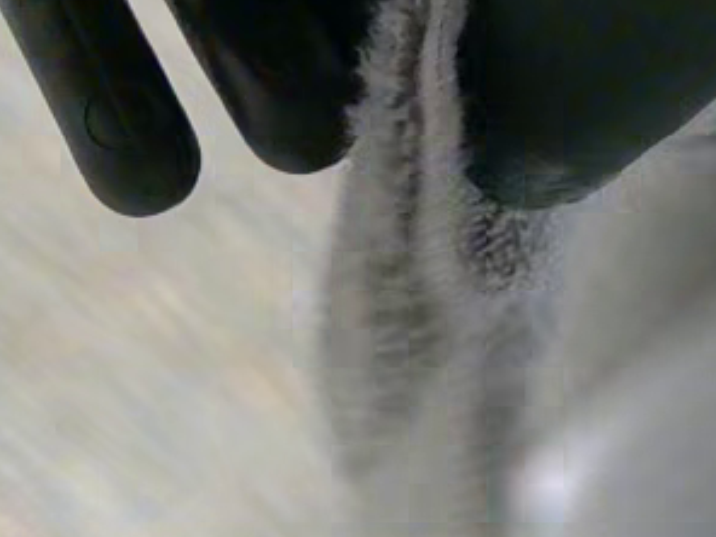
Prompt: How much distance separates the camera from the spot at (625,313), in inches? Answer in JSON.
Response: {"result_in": 22.5}

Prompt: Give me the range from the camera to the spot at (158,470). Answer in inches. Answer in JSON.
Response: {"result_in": 21.4}

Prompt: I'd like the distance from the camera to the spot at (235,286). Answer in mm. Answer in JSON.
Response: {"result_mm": 538}

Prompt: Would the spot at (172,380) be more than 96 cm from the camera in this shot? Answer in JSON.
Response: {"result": false}

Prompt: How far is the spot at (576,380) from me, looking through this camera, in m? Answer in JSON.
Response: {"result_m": 0.572}

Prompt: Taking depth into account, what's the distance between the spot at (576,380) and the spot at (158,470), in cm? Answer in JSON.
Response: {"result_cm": 24.7}

